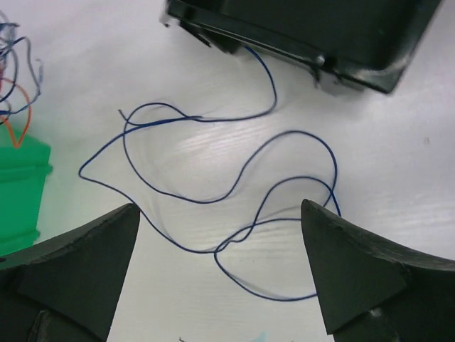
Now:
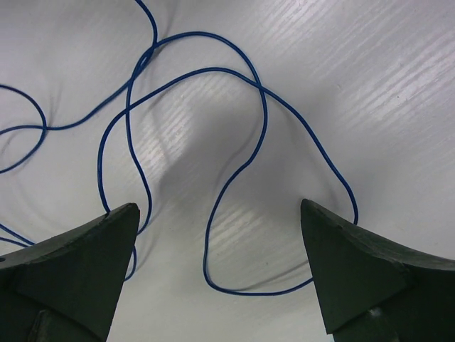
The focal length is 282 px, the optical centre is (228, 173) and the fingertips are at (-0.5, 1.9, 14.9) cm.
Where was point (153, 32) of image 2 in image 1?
[274, 100]
